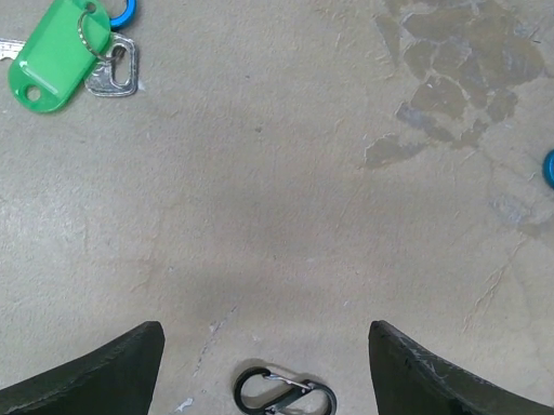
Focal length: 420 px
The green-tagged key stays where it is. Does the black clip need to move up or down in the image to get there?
up
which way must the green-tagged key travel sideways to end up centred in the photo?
right
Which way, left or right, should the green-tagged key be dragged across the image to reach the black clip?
right
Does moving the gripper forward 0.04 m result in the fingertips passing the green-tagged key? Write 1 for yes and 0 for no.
0
